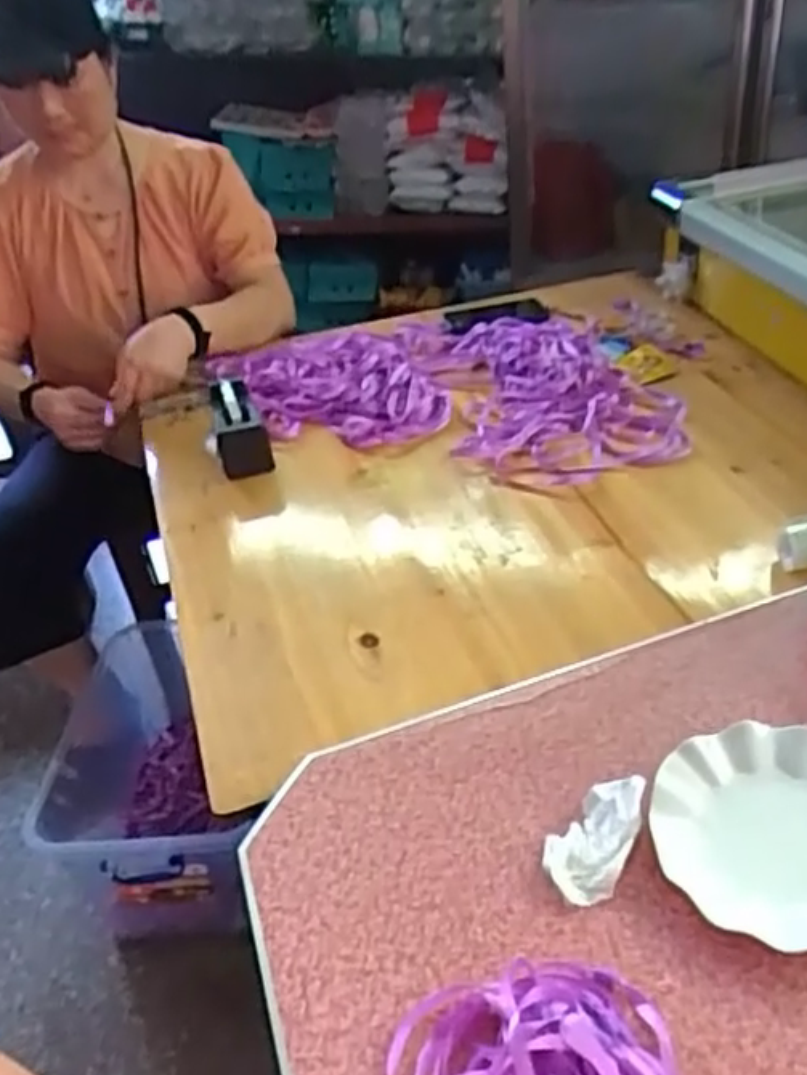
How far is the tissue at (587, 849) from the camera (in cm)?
69.5
